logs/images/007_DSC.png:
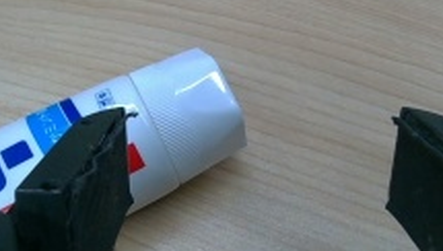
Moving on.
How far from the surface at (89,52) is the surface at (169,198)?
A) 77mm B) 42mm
A)

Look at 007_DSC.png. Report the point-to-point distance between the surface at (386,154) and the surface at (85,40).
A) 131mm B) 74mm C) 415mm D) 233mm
A)

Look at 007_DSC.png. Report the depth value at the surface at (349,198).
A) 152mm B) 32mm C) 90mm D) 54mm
A)

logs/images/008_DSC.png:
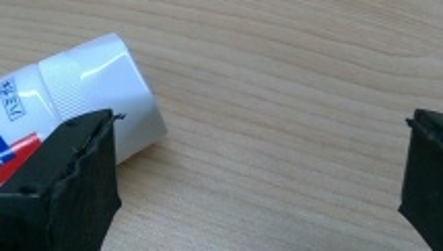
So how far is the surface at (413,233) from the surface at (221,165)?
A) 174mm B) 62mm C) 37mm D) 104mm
B)

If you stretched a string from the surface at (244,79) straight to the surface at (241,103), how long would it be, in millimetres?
11mm

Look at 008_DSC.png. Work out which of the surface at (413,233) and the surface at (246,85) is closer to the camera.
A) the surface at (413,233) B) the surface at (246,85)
A)

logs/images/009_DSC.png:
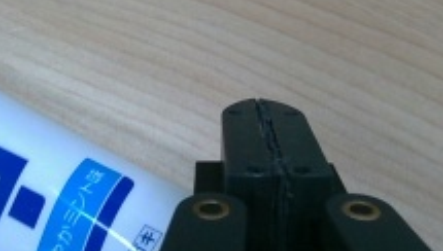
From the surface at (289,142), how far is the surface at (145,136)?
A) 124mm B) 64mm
B)

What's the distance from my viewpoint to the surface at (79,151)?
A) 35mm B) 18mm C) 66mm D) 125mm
D)

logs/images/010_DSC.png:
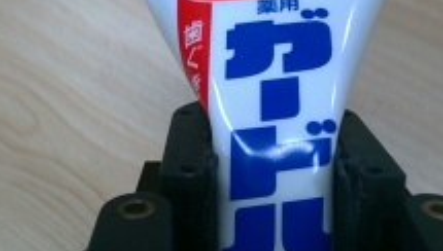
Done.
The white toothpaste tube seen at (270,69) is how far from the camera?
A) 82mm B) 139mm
A)

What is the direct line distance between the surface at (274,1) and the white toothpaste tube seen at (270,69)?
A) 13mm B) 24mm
A)

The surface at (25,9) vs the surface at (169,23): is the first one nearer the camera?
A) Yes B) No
B)

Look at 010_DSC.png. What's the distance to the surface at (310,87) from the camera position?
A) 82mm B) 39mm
A)

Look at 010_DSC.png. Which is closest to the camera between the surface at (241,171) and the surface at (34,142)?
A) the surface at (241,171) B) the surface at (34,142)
A)

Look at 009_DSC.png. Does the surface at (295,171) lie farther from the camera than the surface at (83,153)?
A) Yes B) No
B)

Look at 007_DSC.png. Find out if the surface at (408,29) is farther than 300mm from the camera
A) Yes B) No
B)

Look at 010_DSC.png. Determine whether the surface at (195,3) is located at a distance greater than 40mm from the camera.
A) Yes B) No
A)

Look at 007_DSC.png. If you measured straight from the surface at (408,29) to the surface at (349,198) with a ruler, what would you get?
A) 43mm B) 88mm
B)

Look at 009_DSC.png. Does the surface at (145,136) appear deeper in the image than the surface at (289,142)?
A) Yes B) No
A)

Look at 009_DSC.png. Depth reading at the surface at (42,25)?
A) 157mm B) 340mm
A)

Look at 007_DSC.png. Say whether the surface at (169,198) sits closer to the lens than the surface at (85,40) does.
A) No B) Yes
B)

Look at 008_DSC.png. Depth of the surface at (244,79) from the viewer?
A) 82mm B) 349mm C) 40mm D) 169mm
D)

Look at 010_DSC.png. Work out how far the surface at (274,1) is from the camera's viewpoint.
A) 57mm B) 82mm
B)

